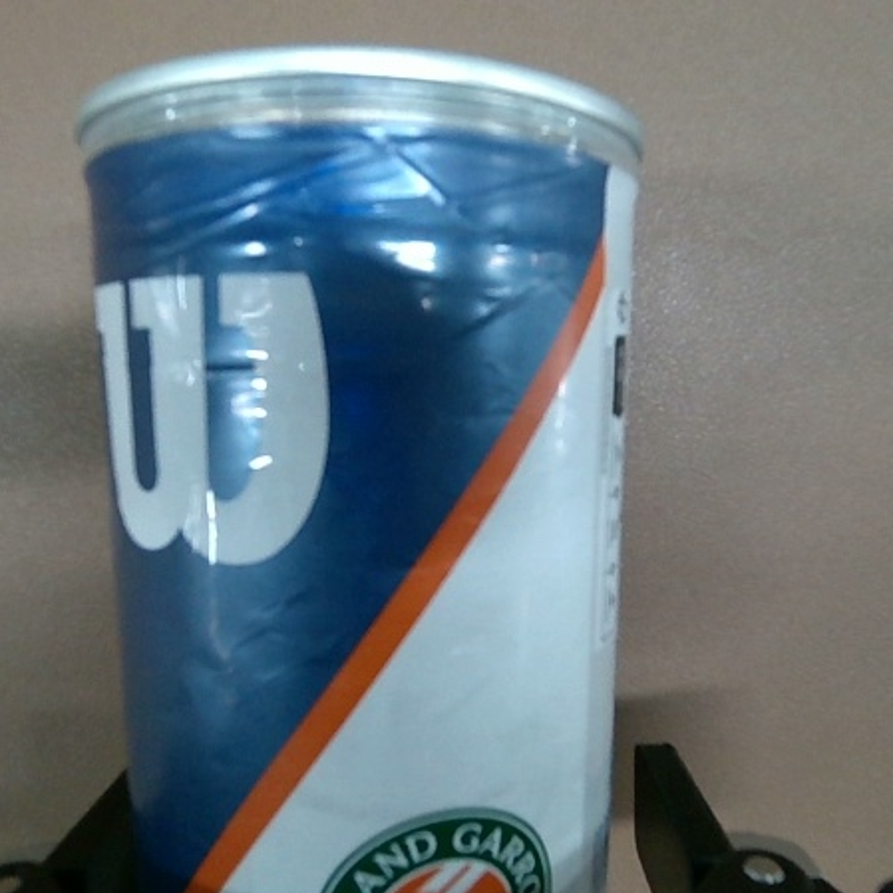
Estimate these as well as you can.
**Question:** Say whether I should move up or down, in my camera's view, to point at the can.
**Answer:** Up

